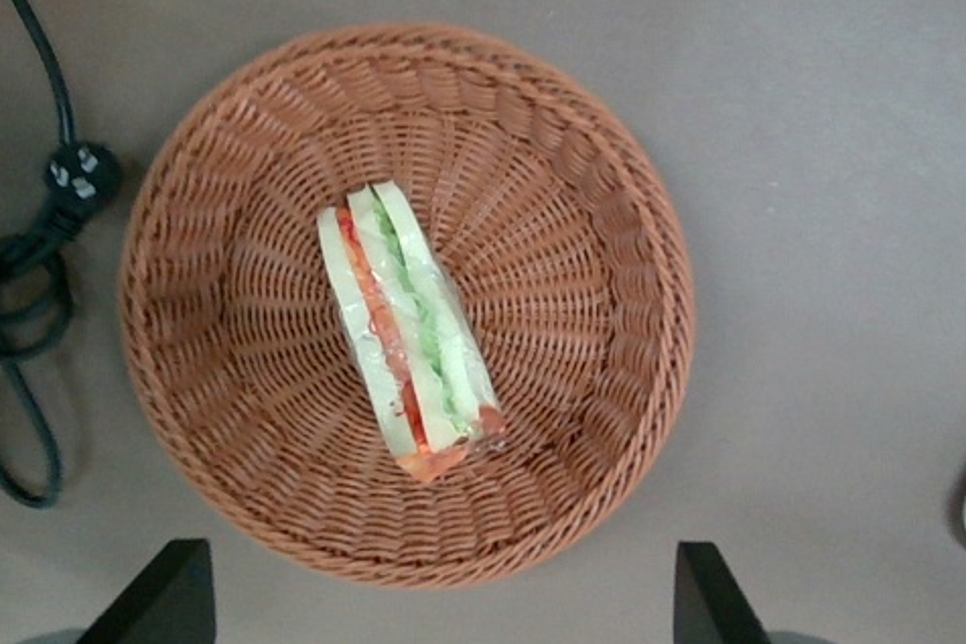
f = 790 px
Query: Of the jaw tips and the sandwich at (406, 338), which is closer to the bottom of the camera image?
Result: The jaw tips.
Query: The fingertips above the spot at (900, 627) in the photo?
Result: Yes.
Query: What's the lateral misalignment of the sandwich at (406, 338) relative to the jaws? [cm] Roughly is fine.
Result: 3 cm to the left.
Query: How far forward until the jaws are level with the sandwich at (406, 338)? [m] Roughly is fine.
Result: Approx. 0.19 m.
